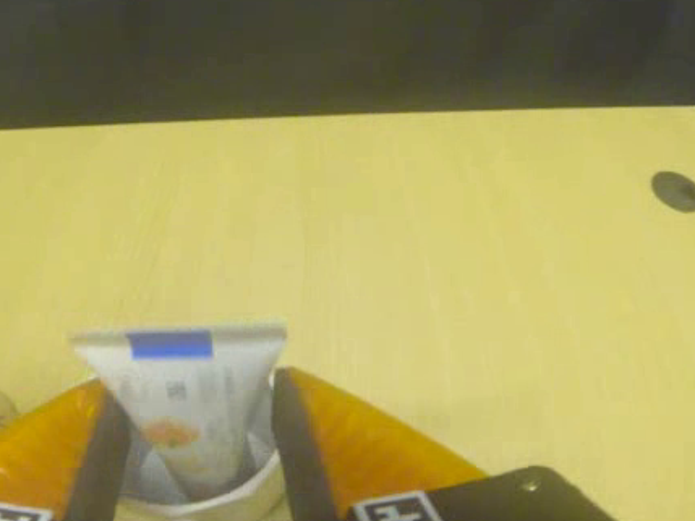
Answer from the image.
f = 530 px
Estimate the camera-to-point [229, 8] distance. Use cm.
The camera sees point [229, 8] at a depth of 43.6 centimeters.
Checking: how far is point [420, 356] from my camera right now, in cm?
The camera is separated from point [420, 356] by 28.4 centimeters.
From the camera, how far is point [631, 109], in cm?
From the viewpoint of this photo, point [631, 109] is 45.6 centimeters away.
